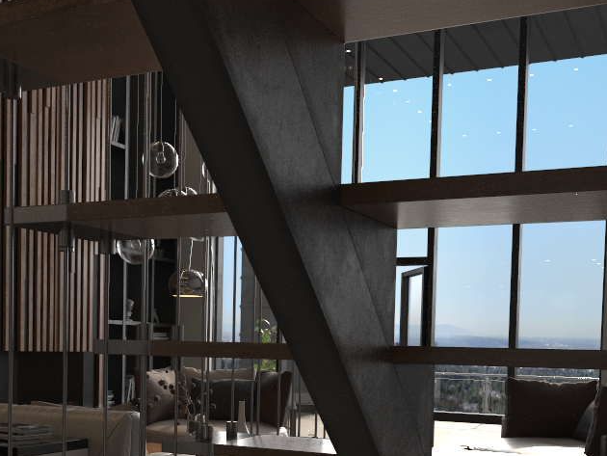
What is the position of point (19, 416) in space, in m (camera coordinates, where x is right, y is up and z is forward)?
(-1.25, -0.82, 3.60)

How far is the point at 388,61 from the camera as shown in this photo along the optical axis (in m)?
9.37

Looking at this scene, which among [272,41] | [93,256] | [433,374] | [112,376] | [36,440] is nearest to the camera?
[272,41]

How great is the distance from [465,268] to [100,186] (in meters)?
3.74

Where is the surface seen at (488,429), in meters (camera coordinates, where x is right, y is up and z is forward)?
(1.87, -2.01, 8.32)

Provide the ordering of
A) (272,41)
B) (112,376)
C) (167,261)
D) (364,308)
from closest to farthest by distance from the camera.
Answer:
(272,41) → (364,308) → (112,376) → (167,261)

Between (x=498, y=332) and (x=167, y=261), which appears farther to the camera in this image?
(x=167, y=261)

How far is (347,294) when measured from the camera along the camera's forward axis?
1.21 metres

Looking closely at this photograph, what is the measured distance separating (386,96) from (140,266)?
324 centimetres

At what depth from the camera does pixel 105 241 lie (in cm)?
157

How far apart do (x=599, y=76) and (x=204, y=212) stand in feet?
25.6

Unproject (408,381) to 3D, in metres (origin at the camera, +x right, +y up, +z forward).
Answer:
(0.18, -0.26, 1.45)

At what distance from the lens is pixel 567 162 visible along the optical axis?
27.6 feet

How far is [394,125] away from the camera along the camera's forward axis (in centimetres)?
924

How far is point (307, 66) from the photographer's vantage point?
3.67 ft

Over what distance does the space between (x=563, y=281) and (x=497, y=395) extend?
4.21 ft

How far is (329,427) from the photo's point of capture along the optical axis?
4.29 ft

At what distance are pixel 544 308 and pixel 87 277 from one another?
14.7 feet

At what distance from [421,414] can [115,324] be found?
7.72 m

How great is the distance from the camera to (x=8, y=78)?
1389 millimetres

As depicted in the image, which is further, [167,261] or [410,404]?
[167,261]

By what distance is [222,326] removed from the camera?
983cm

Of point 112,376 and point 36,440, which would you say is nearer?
point 36,440
